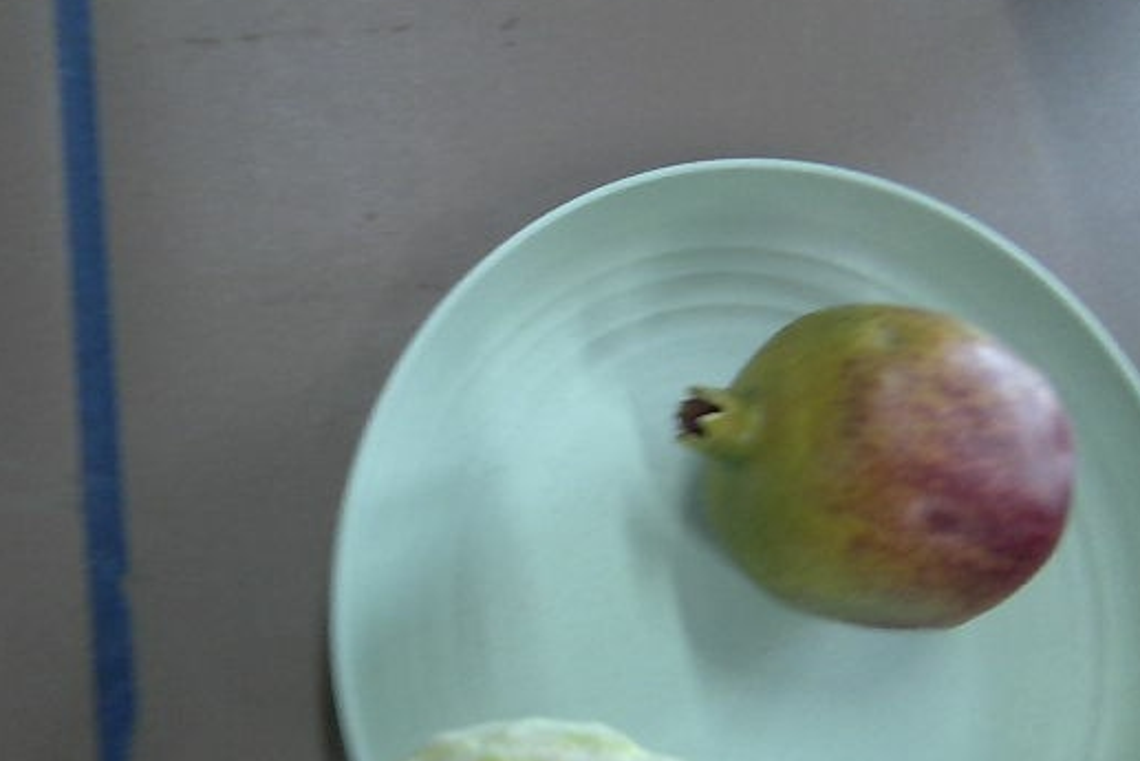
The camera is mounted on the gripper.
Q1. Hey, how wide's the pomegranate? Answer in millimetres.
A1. 77 millimetres

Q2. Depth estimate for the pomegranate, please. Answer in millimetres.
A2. 209 millimetres

